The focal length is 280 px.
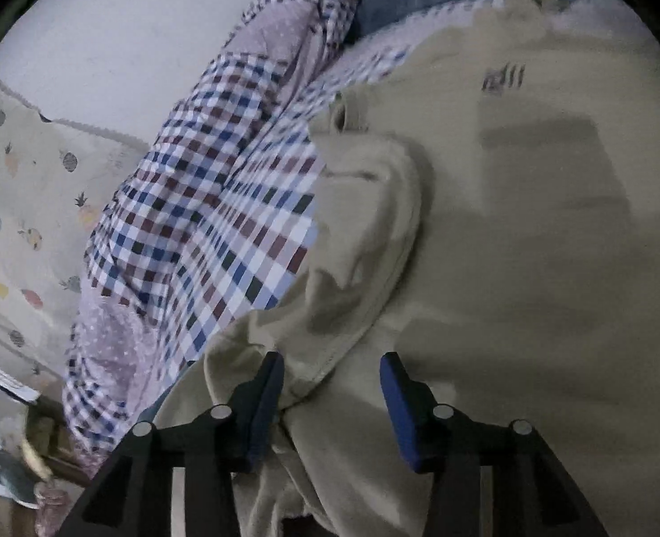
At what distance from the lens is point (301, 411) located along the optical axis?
0.454 ft

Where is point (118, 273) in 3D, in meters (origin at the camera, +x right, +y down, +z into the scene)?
(-0.432, 0.001, 0.442)

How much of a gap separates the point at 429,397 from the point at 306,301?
0.275 ft

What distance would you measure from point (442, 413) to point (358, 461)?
57 mm

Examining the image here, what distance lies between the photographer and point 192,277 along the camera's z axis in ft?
1.453

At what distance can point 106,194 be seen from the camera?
0.726 metres

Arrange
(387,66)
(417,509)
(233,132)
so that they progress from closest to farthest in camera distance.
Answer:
(417,509)
(387,66)
(233,132)

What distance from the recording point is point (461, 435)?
2.48 inches

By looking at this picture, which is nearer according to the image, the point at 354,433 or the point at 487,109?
the point at 354,433

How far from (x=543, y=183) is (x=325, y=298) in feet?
0.454

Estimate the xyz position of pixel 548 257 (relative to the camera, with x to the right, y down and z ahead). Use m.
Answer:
(0.105, -0.008, 0.101)

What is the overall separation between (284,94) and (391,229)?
571 millimetres

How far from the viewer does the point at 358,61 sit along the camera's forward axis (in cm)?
45.4

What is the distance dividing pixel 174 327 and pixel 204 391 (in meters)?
0.305

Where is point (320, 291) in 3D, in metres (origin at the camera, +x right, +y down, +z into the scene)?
(-0.005, 0.012, 0.148)

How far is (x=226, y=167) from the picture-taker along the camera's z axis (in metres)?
0.530

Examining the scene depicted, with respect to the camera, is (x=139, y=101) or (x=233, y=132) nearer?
(x=233, y=132)

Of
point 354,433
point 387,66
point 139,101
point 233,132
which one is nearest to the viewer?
point 354,433

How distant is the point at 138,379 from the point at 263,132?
1.989ft

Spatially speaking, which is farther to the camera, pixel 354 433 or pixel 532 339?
pixel 354 433

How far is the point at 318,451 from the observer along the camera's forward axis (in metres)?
0.113

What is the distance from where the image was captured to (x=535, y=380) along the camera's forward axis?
0.276ft

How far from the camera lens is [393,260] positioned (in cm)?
14.9
